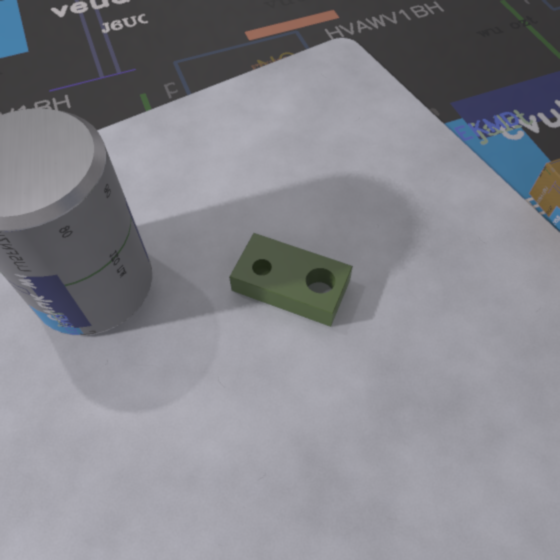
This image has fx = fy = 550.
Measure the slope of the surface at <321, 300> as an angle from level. approximately 0°
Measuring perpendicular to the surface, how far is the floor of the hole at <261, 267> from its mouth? approximately 1cm
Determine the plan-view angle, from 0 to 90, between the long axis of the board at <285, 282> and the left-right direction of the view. approximately 23°
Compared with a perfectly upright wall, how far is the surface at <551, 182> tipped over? approximately 0°
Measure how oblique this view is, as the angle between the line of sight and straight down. approximately 32°
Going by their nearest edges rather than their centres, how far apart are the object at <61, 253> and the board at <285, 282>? approximately 5cm
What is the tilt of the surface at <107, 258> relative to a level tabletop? approximately 90°
